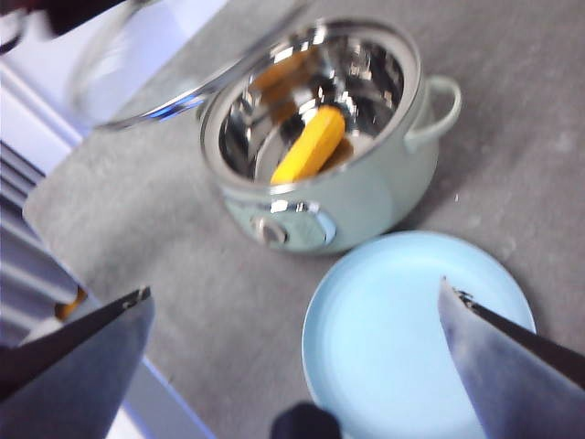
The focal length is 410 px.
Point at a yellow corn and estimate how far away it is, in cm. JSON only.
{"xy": [311, 144], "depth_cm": 45.4}
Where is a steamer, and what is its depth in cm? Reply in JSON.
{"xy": [366, 205], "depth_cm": 38.5}
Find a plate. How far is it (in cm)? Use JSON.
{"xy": [401, 330], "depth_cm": 38.7}
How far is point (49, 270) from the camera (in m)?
1.548
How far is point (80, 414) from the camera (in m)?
0.091
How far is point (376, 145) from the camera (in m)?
0.347
